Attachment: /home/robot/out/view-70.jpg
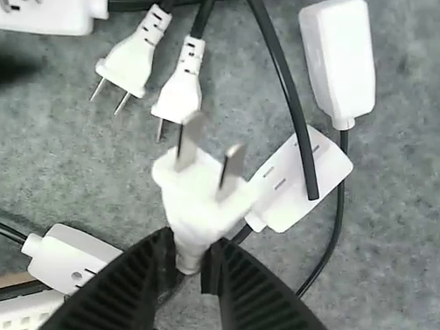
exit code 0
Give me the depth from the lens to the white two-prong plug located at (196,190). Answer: The depth is 107 mm.
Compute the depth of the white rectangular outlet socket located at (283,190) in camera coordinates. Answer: Depth: 195 mm.
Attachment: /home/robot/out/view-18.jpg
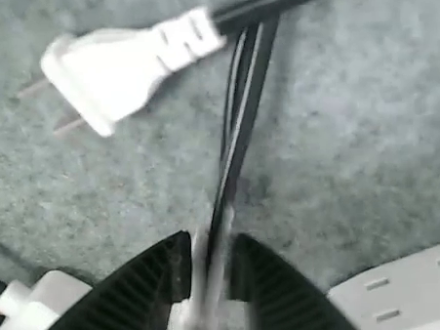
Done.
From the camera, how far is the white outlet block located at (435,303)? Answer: The depth is 118 mm.
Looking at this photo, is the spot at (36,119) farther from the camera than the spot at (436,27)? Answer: yes
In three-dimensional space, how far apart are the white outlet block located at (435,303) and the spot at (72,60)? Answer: Estimated: 113 mm.
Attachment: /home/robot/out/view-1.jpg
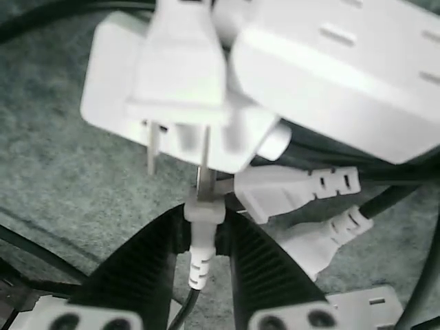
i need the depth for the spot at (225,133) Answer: Roughly 86 mm.
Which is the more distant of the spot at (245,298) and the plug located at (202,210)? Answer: I'd go with the plug located at (202,210).
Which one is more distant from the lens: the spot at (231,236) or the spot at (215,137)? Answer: That's the spot at (231,236).
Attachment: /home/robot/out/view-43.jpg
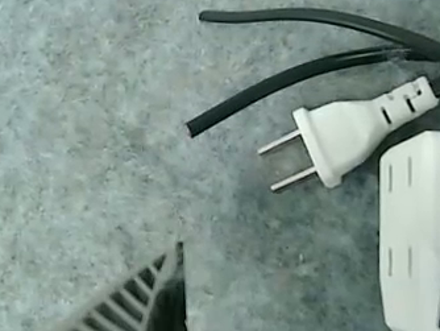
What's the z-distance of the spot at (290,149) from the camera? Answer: 170 mm.
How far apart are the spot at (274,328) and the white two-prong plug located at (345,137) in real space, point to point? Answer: About 56 mm apart.
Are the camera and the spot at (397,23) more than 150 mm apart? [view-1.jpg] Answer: no
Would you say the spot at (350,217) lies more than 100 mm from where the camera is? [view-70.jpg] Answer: yes
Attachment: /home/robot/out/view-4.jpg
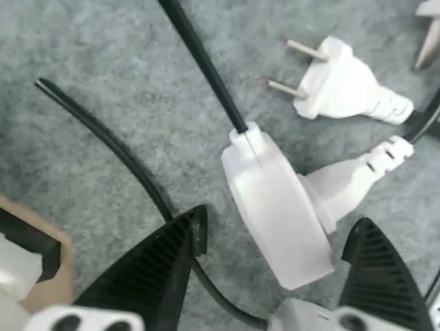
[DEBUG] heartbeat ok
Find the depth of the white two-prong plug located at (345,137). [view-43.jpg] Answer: 157 mm, roughly.
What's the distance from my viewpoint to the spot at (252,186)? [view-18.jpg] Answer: It's roughly 130 mm from the lens.
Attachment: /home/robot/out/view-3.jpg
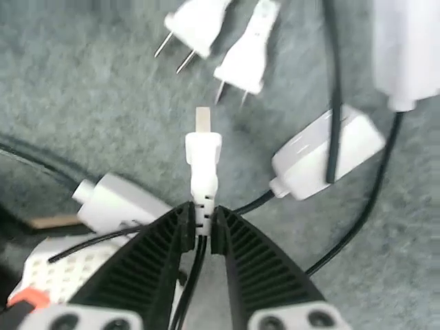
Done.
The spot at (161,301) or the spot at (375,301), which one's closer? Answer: The spot at (161,301) is closer.
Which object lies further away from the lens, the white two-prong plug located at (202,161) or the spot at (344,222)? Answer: I'd go with the spot at (344,222).
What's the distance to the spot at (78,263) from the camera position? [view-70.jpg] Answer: Around 206 mm.
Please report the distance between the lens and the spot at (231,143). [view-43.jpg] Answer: About 177 mm from the camera.
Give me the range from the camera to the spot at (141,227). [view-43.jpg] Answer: About 181 mm.
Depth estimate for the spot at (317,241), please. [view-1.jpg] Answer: It's 119 mm away.
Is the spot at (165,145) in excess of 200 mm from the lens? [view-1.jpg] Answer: no
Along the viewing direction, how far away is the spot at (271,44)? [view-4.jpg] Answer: Close to 101 mm.
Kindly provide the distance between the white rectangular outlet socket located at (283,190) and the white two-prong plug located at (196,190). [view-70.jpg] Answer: 97 mm
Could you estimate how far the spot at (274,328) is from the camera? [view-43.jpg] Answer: 163 mm or so.
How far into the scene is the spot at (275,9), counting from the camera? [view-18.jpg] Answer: About 99 mm from the camera.
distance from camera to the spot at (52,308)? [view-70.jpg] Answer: About 218 mm.
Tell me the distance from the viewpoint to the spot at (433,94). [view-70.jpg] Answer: Approximately 202 mm.
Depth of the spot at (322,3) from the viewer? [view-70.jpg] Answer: Approximately 173 mm.
